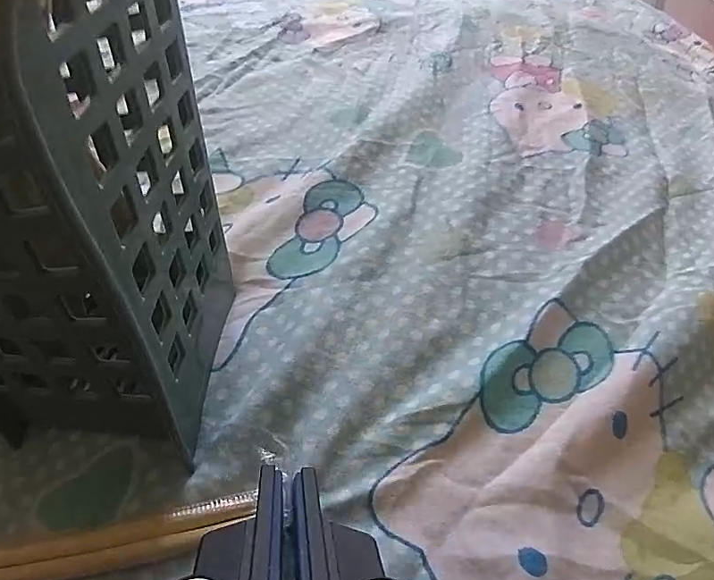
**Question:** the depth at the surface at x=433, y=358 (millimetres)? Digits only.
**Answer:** 152

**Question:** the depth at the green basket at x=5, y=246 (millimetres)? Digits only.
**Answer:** 83

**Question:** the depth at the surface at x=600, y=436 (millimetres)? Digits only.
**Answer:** 130

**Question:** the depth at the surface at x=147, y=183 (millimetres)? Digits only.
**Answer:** 110

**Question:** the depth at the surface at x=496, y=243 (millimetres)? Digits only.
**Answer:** 185

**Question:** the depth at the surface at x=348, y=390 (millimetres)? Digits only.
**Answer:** 145

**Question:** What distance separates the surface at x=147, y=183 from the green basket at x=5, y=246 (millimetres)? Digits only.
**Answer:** 35

